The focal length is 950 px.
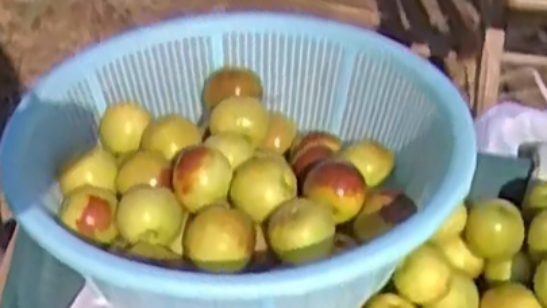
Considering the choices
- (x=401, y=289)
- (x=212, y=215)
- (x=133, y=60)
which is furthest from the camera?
(x=133, y=60)

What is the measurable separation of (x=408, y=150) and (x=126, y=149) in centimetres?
18.3

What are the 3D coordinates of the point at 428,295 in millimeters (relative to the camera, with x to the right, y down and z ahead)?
(94, 85, 576)

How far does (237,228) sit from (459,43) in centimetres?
92.7

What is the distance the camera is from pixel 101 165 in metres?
0.582

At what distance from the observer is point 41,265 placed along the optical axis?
564 mm

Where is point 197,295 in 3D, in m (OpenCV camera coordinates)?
(-0.036, 0.068, 0.451)

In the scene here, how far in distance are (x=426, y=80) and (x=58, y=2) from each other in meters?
0.822

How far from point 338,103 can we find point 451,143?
0.482ft

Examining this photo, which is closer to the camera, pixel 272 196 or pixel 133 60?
pixel 272 196

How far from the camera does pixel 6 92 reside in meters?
1.203

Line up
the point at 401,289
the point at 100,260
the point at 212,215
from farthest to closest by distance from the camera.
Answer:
the point at 401,289, the point at 212,215, the point at 100,260

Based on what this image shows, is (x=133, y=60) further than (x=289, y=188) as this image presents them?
Yes

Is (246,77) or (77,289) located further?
(246,77)

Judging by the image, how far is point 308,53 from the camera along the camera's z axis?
64.9 centimetres

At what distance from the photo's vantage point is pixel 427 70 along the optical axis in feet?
1.844

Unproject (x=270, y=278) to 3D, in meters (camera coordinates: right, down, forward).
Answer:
(-0.001, 0.061, 0.458)

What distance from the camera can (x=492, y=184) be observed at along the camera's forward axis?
0.691 m

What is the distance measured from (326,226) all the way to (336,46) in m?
0.141

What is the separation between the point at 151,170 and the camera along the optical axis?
562mm

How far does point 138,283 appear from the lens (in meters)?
0.455

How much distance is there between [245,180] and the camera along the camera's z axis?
0.553 m

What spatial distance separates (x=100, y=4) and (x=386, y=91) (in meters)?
0.770
